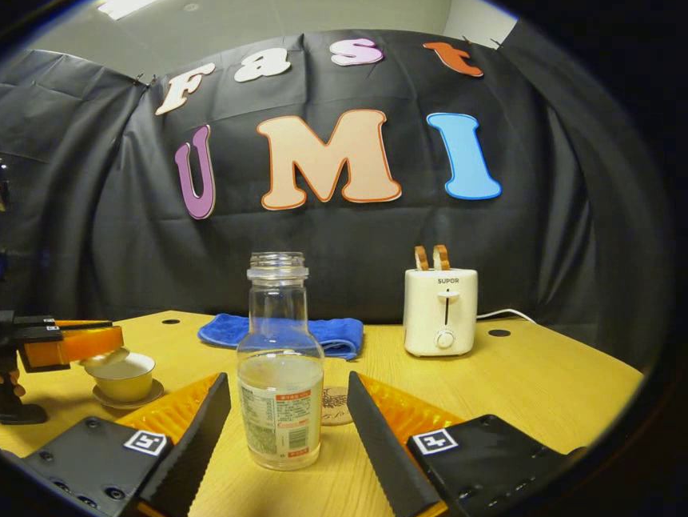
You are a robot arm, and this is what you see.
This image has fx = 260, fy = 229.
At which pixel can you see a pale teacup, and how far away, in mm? column 126, row 378, 157 mm
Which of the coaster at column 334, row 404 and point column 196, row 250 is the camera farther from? Looks like point column 196, row 250.
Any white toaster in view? Yes
